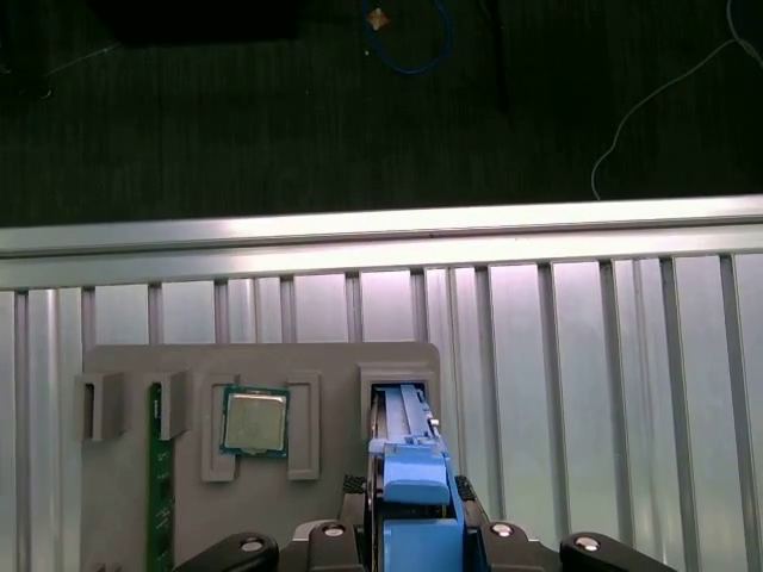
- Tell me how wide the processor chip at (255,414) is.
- 3.5 cm
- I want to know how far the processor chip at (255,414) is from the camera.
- 26.5 cm
